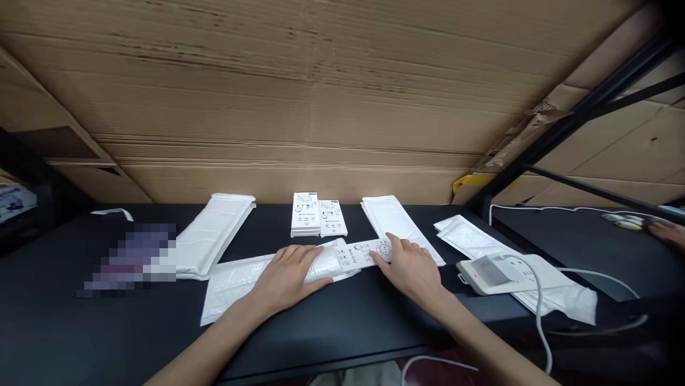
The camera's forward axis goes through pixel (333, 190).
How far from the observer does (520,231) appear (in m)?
0.539

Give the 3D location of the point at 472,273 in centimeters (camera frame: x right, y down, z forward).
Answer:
(28.4, 22.5, 33.6)

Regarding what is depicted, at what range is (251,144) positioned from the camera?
375 mm

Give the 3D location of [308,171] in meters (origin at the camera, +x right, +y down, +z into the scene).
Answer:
(-0.066, -0.062, 0.444)

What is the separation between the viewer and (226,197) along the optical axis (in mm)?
436

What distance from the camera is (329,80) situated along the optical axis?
0.305m

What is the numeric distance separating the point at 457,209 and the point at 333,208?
1.581 feet

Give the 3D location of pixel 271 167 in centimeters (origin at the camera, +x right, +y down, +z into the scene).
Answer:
(-16.1, -7.2, 42.5)

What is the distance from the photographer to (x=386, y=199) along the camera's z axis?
1.662ft

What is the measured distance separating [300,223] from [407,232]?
0.868ft

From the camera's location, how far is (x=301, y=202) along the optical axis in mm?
448

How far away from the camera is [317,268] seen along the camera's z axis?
308 mm

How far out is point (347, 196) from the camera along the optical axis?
20.59 inches

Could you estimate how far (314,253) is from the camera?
0.301m

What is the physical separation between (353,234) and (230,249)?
0.317m

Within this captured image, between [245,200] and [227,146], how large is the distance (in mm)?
180

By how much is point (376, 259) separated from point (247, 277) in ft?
0.796

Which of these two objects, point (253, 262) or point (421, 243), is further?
point (421, 243)

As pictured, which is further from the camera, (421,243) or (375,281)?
(421,243)

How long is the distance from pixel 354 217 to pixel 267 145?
0.374 m
